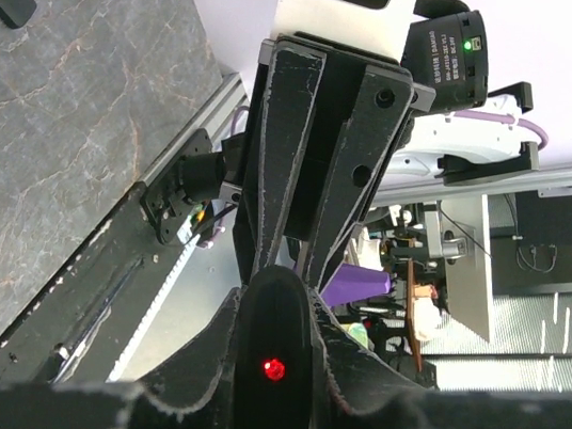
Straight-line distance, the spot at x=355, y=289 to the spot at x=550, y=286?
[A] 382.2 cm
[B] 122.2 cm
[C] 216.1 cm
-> A
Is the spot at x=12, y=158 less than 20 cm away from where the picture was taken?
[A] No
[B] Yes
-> A
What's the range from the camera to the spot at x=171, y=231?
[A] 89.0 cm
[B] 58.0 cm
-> B
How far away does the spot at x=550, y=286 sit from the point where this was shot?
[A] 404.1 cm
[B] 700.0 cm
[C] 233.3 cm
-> A
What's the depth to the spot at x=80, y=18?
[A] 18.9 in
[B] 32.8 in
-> A
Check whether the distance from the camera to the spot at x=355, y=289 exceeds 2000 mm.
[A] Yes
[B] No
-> B
